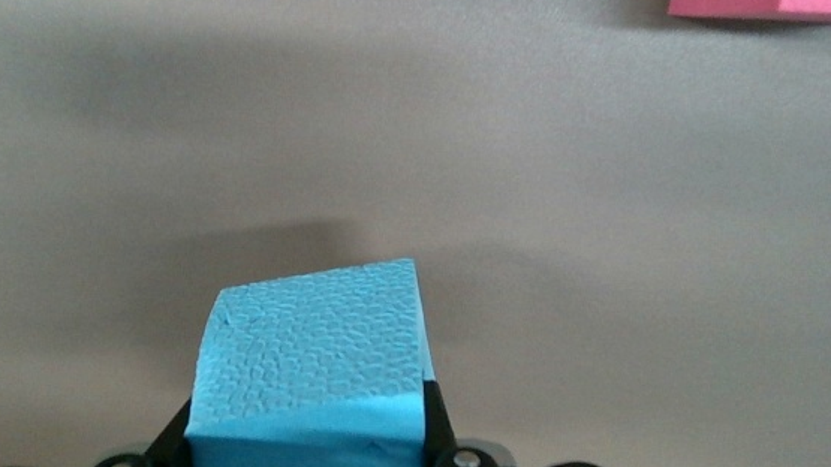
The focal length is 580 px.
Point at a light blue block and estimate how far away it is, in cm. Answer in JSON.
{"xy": [307, 431], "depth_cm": 12.0}
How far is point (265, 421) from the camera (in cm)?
11.9
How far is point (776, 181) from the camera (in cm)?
20.4
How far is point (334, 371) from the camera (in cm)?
12.7
